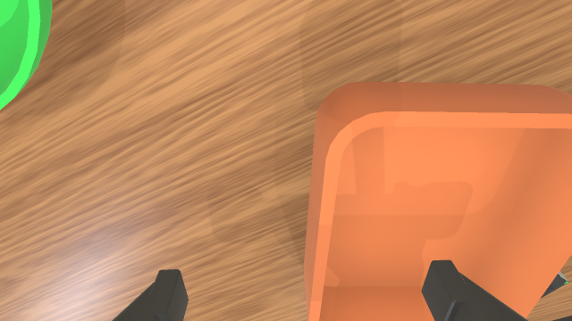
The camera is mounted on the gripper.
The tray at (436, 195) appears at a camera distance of 17.2 cm.
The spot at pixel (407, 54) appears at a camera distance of 13.5 cm.
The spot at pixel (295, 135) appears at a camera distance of 15.4 cm.
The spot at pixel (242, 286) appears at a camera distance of 21.2 cm.
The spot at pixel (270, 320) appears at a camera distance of 23.3 cm.
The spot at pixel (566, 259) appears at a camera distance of 15.0 cm.
